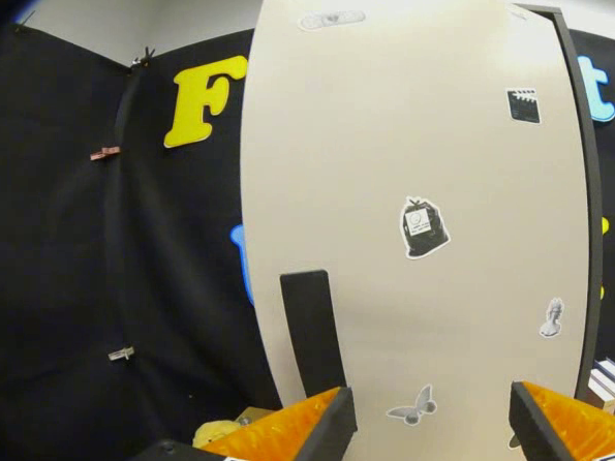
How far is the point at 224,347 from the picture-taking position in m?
0.899

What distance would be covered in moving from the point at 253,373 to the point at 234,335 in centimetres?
13.5

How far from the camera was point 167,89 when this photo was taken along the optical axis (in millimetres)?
989

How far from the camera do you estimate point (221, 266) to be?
905 mm

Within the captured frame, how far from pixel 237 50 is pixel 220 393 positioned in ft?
3.911

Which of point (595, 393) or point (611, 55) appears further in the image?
point (611, 55)

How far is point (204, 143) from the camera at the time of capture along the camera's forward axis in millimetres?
935

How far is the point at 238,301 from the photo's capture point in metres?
0.891

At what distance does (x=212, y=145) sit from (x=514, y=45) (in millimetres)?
826

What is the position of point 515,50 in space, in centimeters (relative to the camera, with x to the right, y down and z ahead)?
(19.1, -22.4, 25.6)

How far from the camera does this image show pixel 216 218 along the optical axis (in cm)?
91.2

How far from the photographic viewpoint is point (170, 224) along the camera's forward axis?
94.6cm

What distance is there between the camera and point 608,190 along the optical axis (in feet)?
2.204

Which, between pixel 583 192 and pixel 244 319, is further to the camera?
pixel 244 319

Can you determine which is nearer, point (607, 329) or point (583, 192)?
point (583, 192)

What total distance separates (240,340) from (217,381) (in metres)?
0.199

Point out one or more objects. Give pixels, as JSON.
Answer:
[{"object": "black handle strip", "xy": [312, 332]}, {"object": "tall white shoe cabinet door", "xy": [409, 171]}]

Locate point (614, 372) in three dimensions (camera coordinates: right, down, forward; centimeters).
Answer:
(55.1, 32.0, 38.7)
